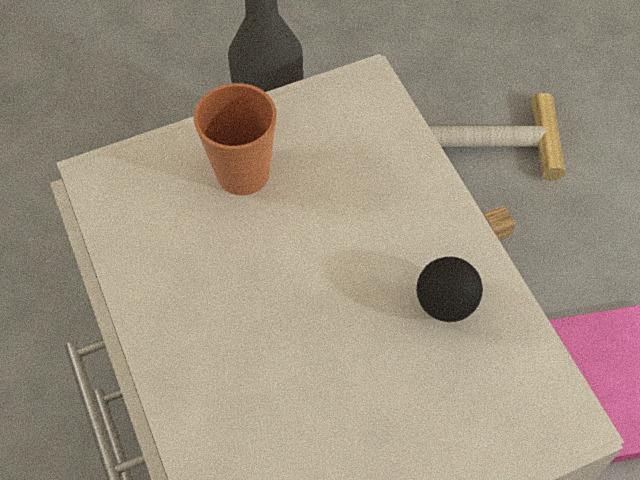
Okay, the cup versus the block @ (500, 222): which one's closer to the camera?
I'd say the cup.
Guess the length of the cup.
9.6 cm.
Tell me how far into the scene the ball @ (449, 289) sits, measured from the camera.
Somewhere near 70.1 cm.
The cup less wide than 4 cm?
no
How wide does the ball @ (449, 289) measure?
Probably around 5.0 cm.
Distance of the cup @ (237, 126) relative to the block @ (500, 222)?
It's about 35.9 cm.
